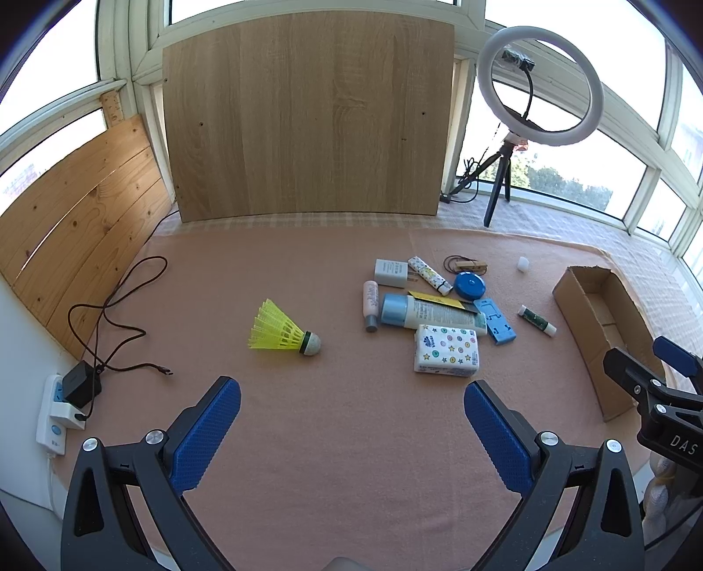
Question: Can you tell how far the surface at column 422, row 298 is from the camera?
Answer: 34.3 cm

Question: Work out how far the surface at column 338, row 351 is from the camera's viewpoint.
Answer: 31.8 cm

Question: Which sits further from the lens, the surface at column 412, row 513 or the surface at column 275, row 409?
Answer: The surface at column 275, row 409

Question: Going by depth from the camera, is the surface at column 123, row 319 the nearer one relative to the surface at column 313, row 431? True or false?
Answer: False

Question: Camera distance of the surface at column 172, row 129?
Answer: 36.6 cm

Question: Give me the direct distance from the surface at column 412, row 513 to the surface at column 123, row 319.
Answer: 48.8 cm

